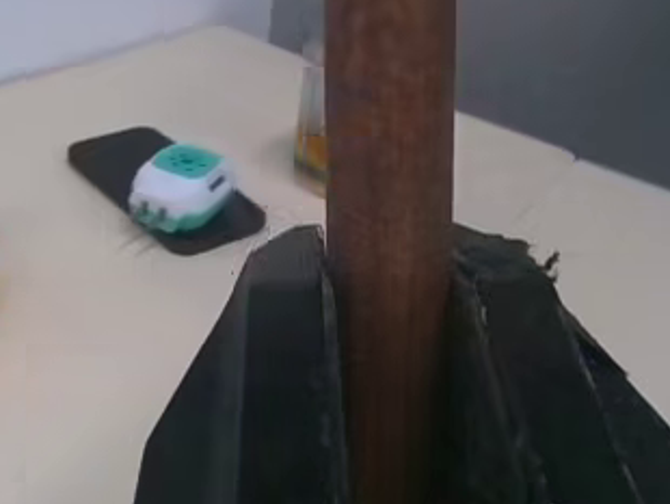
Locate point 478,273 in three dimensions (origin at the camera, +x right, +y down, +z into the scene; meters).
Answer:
(0.013, 0.002, 0.081)

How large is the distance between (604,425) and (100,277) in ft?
1.41

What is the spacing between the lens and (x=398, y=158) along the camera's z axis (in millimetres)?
78

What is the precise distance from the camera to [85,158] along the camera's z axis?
21.93 inches

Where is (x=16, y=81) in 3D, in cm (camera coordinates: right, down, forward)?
(-25.7, -13.8, 66.9)

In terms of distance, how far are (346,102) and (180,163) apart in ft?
1.42

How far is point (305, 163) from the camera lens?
1.928 ft

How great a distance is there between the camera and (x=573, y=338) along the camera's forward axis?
0.07 meters

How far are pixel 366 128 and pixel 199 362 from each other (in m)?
0.03

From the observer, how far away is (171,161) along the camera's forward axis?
1.638 ft

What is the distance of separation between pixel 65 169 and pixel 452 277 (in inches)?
20.35

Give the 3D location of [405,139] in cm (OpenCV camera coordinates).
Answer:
(0.6, -1.0, 7.8)

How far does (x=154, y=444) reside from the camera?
68mm

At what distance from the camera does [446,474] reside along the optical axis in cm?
8.4

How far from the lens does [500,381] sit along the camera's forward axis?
6.9 centimetres

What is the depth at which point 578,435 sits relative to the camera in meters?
0.07
